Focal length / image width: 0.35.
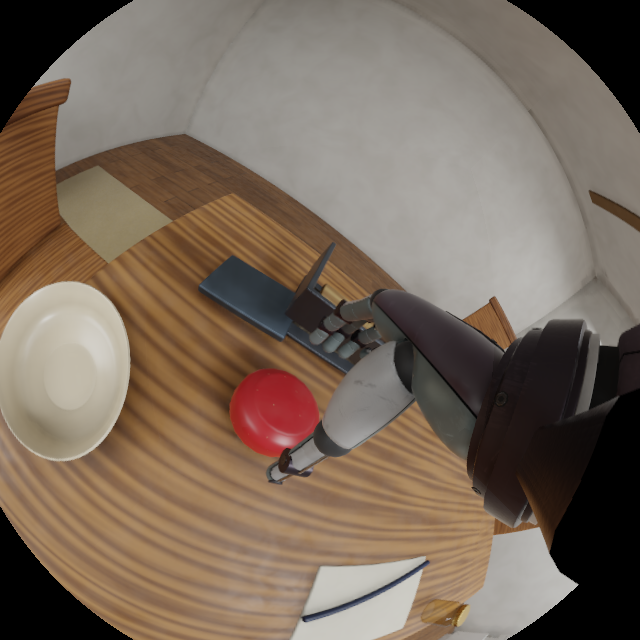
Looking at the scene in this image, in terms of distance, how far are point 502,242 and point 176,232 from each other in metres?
2.847

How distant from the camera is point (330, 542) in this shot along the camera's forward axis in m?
0.188

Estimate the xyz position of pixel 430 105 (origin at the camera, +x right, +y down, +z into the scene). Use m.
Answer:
(1.013, -1.967, 1.179)

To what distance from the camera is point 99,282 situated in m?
0.186

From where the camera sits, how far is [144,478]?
13.1cm

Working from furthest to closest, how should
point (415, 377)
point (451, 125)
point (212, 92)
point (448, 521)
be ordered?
point (212, 92) → point (451, 125) → point (448, 521) → point (415, 377)

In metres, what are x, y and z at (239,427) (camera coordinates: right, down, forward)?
(-0.076, 0.102, 0.185)

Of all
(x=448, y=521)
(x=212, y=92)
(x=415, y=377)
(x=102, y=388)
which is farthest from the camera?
(x=212, y=92)

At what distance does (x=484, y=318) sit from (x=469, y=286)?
1.093 meters

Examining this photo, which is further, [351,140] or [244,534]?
[351,140]

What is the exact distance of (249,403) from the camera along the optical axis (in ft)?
0.625

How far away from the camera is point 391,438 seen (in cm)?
34.2

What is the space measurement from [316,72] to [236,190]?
149.2 centimetres

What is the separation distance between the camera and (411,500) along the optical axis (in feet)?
0.945

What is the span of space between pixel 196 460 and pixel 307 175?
248.5 cm

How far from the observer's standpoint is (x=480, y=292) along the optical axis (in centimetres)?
231.4

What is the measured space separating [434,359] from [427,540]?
493 millimetres

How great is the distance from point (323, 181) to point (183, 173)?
1394mm

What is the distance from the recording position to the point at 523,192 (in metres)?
1.357

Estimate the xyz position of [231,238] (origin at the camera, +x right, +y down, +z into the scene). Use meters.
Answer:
(-0.161, -0.148, 0.365)

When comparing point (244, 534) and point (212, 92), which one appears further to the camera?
point (212, 92)

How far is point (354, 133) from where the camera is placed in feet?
5.243

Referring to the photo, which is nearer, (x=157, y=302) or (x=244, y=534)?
(x=244, y=534)
